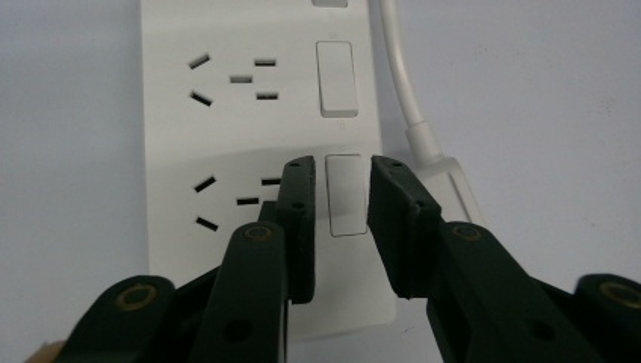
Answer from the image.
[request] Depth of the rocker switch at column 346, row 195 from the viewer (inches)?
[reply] ~4.7 inches
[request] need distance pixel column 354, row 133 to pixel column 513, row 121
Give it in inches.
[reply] ~3.7 inches
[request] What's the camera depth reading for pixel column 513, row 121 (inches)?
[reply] ~6.4 inches
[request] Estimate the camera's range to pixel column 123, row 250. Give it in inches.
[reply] ~5.0 inches
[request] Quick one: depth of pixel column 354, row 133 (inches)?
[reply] ~4.9 inches
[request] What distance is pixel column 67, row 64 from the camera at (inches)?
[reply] ~5.2 inches
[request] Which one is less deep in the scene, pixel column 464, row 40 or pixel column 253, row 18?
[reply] Pixel column 253, row 18
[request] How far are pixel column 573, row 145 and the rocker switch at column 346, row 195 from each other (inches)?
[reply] ~5.2 inches
